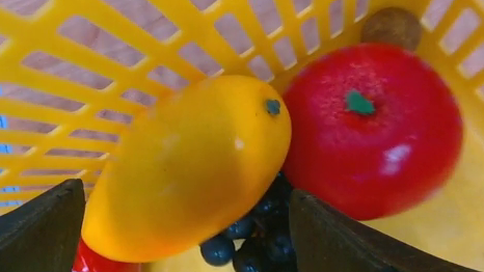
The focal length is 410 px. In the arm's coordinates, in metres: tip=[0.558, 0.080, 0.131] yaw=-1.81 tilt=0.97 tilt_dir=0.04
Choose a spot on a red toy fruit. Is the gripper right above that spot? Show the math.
Red toy fruit: at (378, 121)
Where the gripper would land: (189, 191)
Error right in the picture ≈ 0.066 m
Error up in the picture ≈ 0.028 m
Picture right, in the arm's axes = (cos(yaw), sin(yaw)) = (cos(-1.81), sin(-1.81)) = (-0.237, -0.972)
Picture up, in the arm's axes = (-sin(yaw), cos(yaw)) = (0.972, -0.237)
Move = error right * picture right + error up * picture up = 0.066 * (-0.237, -0.972) + 0.028 * (0.972, -0.237) = (0.012, -0.071) m
Target = tip + move = (0.558, 0.080) + (0.012, -0.071) = (0.570, 0.009) m
Length of the move = sqrt(0.012^2 + (-0.071)^2) = 0.072 m
Lined up (within 0.02 m)? 0.072 >= 0.02, so no
